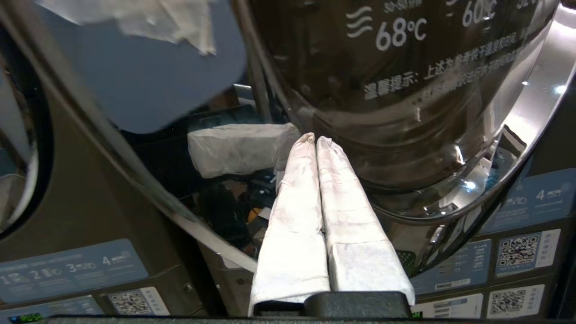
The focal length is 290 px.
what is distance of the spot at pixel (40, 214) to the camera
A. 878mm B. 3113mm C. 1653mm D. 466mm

D.

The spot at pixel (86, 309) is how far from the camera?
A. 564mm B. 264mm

A.

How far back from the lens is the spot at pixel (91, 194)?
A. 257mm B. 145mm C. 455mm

C.

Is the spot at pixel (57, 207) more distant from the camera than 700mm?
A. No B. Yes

A.

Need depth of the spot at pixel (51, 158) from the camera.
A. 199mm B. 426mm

B.

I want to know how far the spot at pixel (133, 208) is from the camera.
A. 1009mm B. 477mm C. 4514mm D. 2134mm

B.

